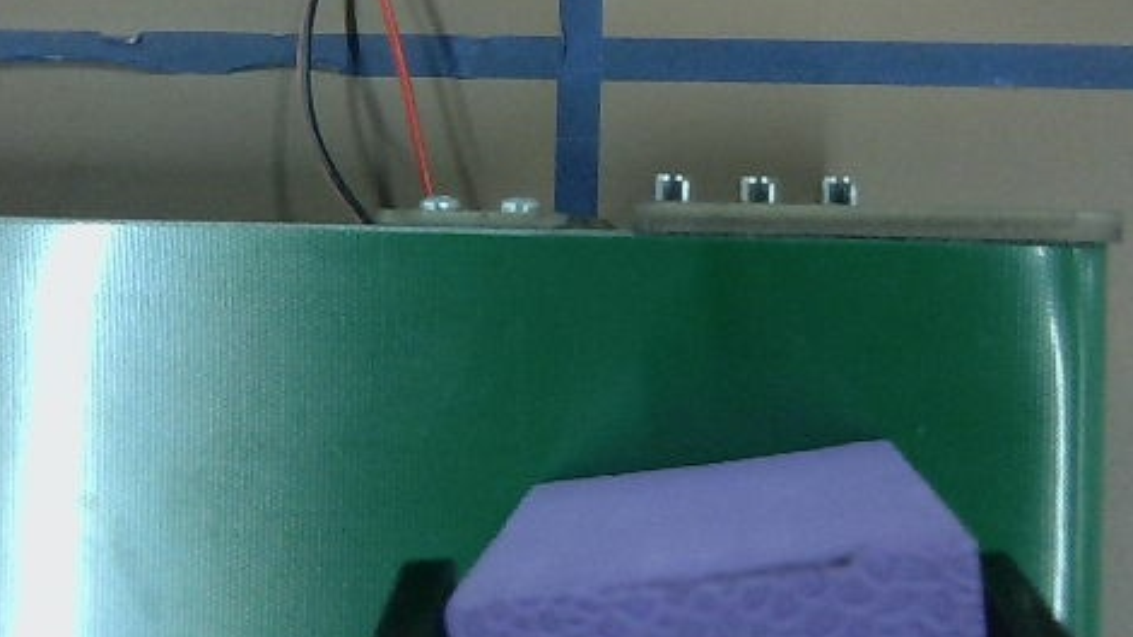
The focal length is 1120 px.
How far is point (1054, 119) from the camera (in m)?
0.251
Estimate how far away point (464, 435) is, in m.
0.185
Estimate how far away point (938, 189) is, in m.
0.252
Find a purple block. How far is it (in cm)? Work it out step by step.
Position in the image: (765, 616)
Edge pixels: (449, 610), (982, 610)
Span in pixels = 982 - 449 = 533 px
Actual span ~ 6.5 cm
Depth = focal length * actual span / span in pixels = 1120 * 6.5 / 533 = 13.7 cm
